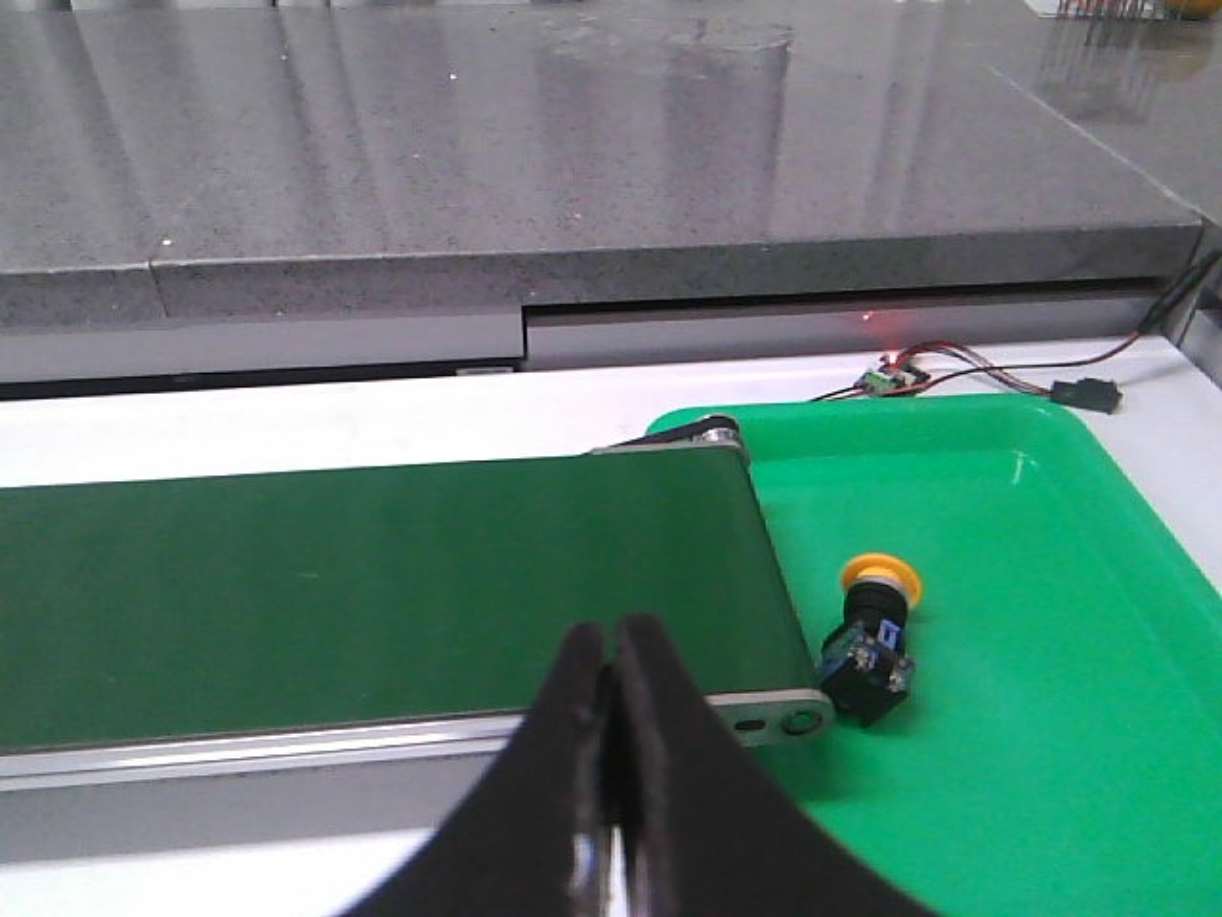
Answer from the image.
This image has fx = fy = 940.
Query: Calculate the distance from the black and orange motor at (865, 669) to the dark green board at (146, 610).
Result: 30.2 cm
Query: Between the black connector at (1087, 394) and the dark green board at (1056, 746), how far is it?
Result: 28.0 cm
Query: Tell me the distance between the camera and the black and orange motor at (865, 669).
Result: 40.3 cm
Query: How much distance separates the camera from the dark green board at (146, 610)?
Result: 39.0 cm
